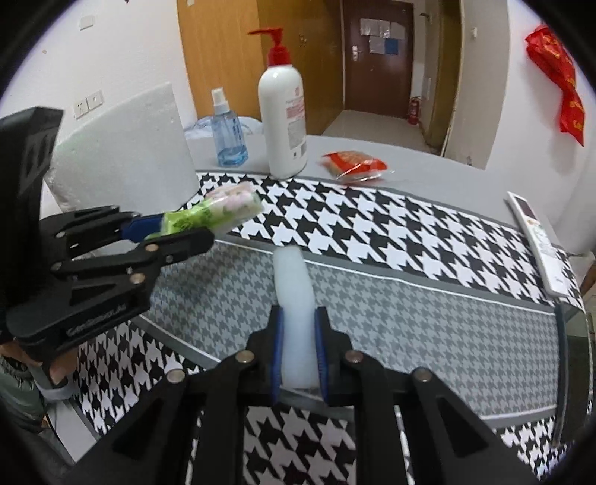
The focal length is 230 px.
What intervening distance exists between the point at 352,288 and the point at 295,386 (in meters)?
0.095

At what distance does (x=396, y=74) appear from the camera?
2328mm

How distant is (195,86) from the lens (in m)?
1.119

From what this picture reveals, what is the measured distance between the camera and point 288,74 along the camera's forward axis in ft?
0.637

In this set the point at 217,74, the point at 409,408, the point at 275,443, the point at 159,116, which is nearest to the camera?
the point at 409,408

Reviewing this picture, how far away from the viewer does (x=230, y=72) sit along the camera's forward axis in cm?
100.8

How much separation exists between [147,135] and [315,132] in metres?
2.214

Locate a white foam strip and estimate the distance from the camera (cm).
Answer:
(292, 276), 14.1 cm

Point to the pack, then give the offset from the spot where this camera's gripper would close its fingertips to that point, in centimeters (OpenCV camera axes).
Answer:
(224, 209), offset (-5.0, -6.6, 1.4)

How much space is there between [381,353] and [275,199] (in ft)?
0.648

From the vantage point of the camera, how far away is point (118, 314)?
78 millimetres

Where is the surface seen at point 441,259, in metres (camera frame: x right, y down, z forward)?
(0.135, 0.006, 0.184)

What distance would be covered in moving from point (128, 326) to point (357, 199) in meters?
0.272

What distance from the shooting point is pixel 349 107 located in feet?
9.873

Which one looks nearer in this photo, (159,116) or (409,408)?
(409,408)

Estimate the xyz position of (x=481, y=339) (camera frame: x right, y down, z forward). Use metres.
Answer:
(0.146, 0.069, 0.129)

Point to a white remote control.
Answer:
(536, 243)

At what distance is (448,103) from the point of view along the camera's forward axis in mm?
1623

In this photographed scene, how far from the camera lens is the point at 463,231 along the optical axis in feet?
0.678

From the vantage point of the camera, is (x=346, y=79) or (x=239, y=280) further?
(x=346, y=79)
